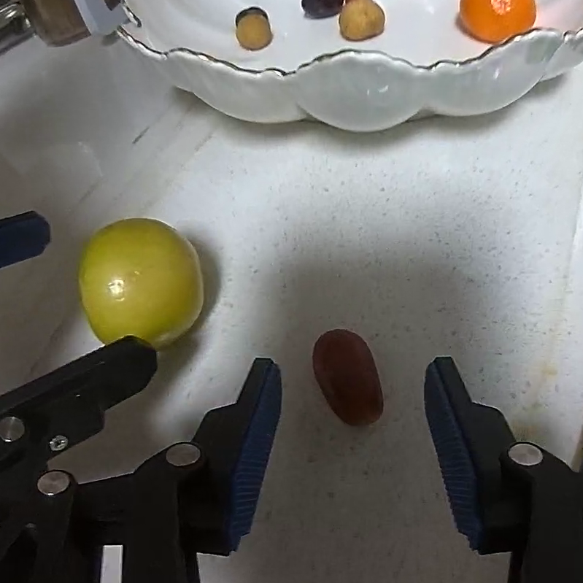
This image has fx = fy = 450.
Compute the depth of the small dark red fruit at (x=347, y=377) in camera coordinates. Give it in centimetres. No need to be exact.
13 centimetres
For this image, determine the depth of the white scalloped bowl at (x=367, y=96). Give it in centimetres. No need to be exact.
15 centimetres
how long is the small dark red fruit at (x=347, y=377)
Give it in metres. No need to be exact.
0.03 metres
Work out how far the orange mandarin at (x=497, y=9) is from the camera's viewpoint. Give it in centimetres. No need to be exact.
21 centimetres
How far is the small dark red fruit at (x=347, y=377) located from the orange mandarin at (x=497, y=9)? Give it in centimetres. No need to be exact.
21 centimetres
